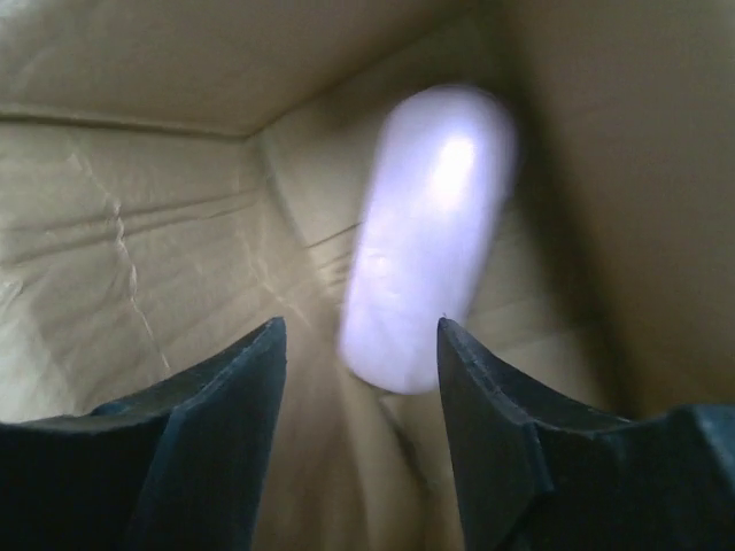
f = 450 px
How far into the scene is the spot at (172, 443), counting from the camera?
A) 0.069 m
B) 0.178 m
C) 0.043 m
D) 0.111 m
A

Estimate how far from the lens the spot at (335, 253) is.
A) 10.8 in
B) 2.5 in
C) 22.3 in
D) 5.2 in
A

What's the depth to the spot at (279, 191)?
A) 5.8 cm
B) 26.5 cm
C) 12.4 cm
B

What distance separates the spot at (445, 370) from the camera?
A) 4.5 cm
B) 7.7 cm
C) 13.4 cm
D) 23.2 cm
C

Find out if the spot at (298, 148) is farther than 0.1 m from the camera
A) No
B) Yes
B

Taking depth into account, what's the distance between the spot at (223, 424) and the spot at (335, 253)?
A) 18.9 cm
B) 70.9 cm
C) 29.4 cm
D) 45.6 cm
A

